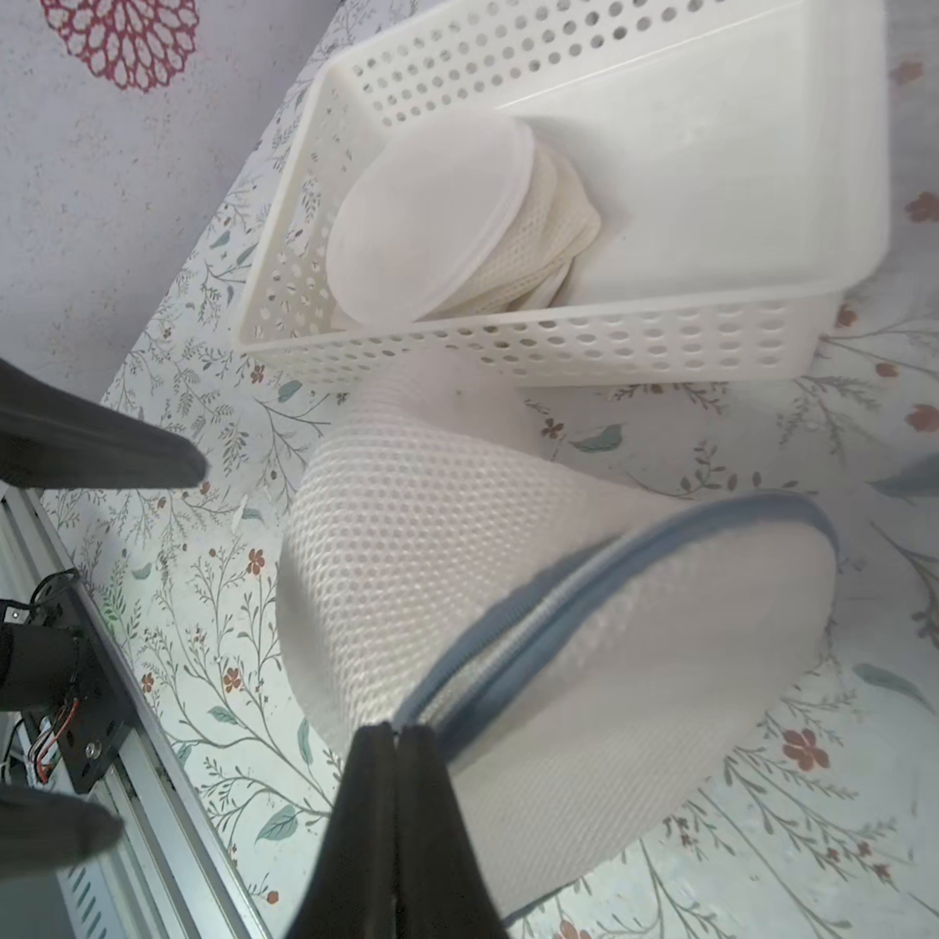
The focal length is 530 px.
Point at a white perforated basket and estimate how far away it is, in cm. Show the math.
Pixel: (710, 109)
Edge pixels: (277, 193), (887, 191)
Apparent span = √((887 − 277)² + (193 − 191)²) = 610 px
Real span ≈ 35.1 cm
Depth = focal length × real span ÷ apparent span = 530 × 35.1 ÷ 610 = 30.5 cm
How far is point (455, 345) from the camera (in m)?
0.29
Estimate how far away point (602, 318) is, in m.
0.24
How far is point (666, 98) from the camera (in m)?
0.34
